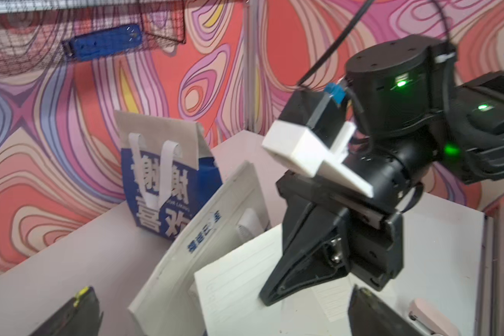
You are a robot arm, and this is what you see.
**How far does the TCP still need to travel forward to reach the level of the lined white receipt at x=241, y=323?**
In the gripper's forward direction, the gap from the tips to the lined white receipt at x=241, y=323 measures 5.7 centimetres.

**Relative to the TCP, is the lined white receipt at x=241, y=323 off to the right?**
Yes

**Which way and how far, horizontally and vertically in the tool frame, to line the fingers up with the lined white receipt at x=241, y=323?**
To line the gripper up with the lined white receipt at x=241, y=323 in its own frame, it should move 1.5 centimetres right and 10.4 centimetres down.

